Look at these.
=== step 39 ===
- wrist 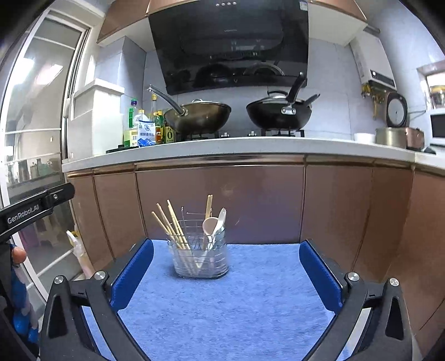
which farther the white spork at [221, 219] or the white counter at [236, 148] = the white counter
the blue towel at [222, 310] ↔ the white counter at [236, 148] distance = 413 mm
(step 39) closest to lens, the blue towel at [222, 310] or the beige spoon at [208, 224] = the blue towel
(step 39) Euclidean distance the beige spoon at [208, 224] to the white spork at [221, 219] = 59 mm
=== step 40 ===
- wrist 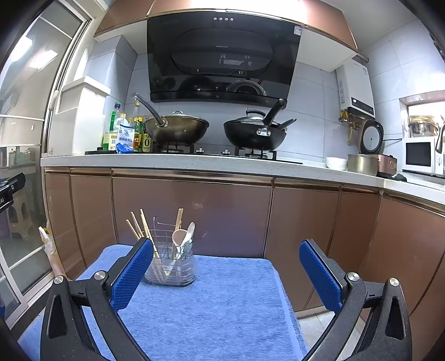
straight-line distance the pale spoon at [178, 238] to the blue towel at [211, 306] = 191 mm
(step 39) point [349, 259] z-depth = 530 mm
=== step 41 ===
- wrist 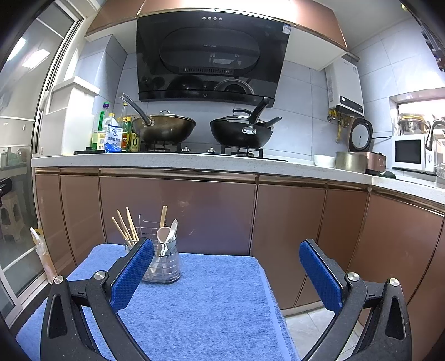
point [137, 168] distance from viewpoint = 502 mm
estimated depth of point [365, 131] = 952 mm
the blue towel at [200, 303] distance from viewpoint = 340 mm
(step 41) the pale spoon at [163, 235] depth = 410 mm
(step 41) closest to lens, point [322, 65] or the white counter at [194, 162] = the white counter at [194, 162]
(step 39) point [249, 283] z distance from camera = 368 mm
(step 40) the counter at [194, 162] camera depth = 509 mm
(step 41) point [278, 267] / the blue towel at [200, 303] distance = 397 mm
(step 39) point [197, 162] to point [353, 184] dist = 525 mm
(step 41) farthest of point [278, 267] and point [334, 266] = point [278, 267]
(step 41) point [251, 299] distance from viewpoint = 359 mm
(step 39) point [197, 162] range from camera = 507 mm
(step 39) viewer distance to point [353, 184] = 466 mm
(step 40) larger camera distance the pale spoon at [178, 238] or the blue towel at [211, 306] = the pale spoon
